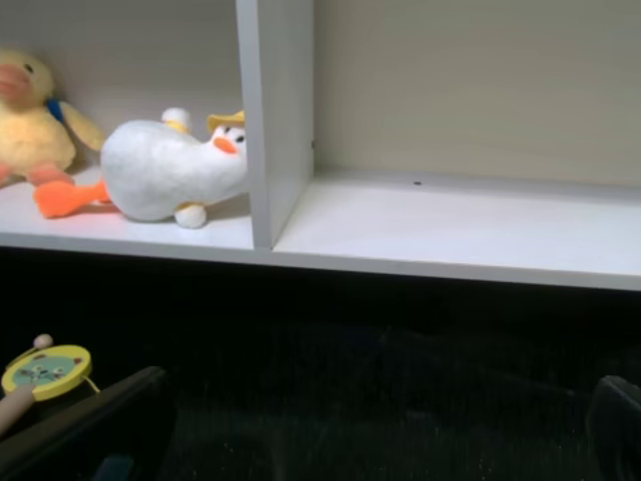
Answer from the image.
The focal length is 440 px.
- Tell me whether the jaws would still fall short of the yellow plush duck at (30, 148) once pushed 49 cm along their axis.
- nope
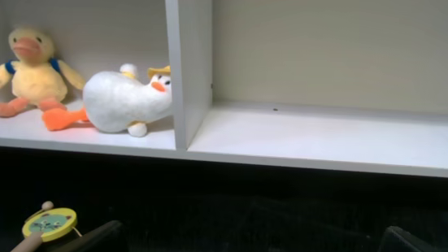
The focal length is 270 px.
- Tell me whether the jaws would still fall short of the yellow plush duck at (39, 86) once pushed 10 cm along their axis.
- yep
